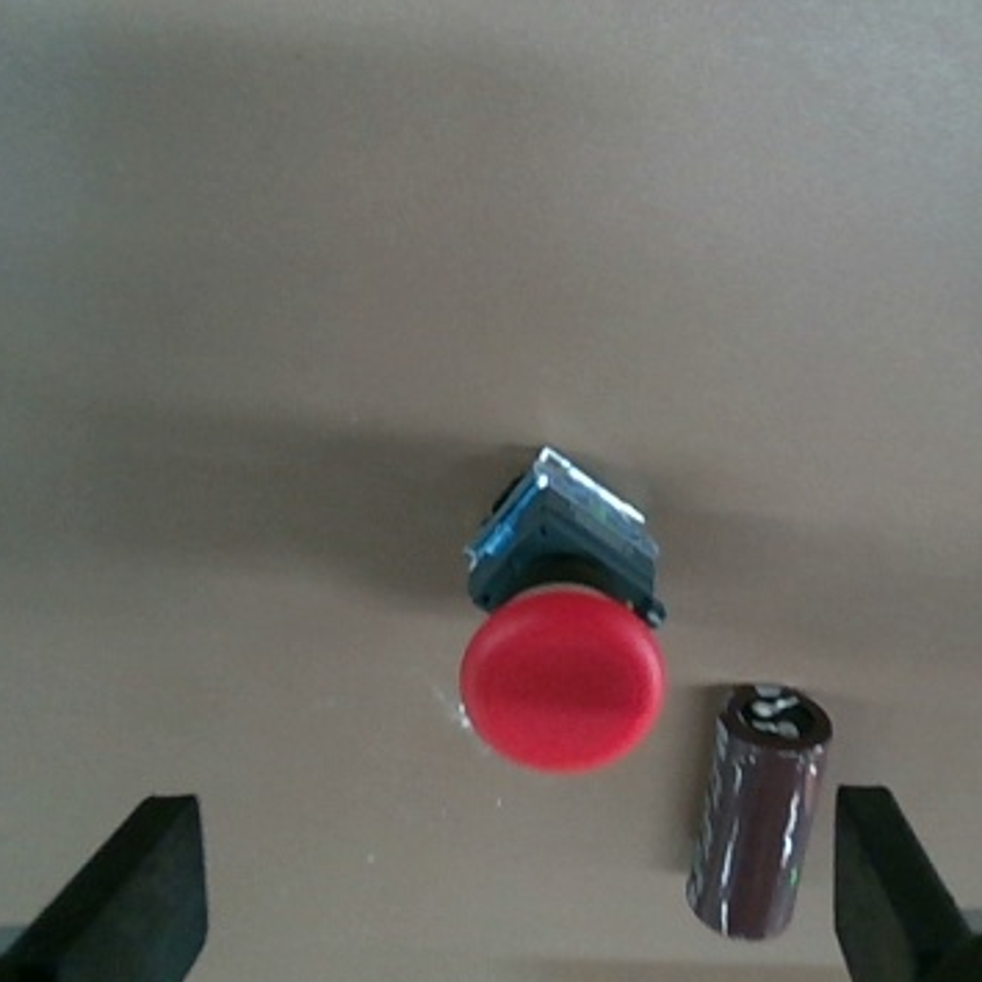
Query: If this photo were rotated 90 degrees counterclockwise, would the dark cylinder @ (x=770, y=742) be above or below the red button @ (x=562, y=673)?
Result: above
Query: Someone who gets it right says the dark cylinder @ (x=770, y=742) is on which side of the gripper in the camera view, left or right?
Result: right
